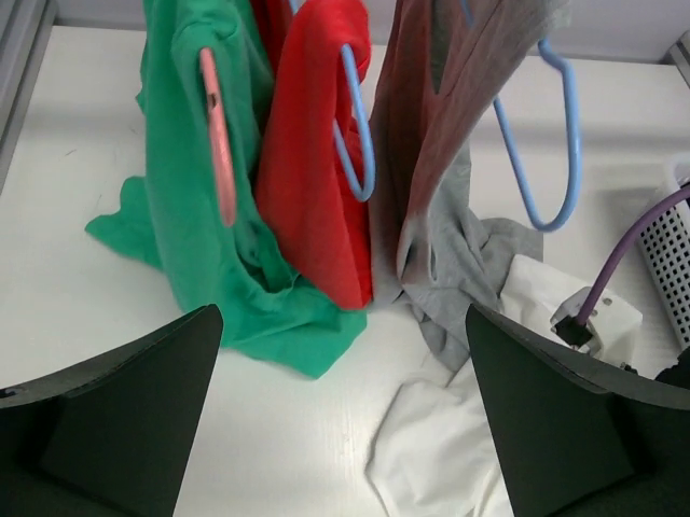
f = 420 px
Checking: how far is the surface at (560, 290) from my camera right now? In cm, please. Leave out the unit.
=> 50.9
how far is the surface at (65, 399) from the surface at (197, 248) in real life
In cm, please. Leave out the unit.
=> 20.5
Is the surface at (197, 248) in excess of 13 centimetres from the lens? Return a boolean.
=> True
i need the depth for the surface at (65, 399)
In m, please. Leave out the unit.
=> 0.070
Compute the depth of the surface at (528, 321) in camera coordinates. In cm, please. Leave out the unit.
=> 48.5
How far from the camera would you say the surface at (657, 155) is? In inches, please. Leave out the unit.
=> 25.0
